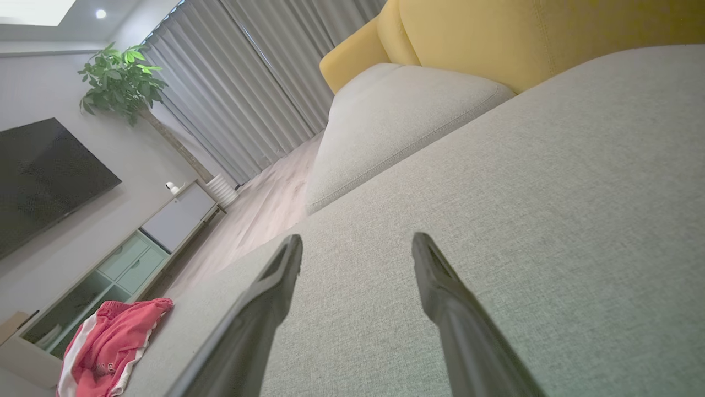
Range to the spot at 53,359? 1368 millimetres
Range to the spot at 353,262? 287 millimetres
Range to the spot at 71,369? 405 millimetres
Range to the spot at 501,169? 268 millimetres
Range to the spot at 89,136? 2464 millimetres
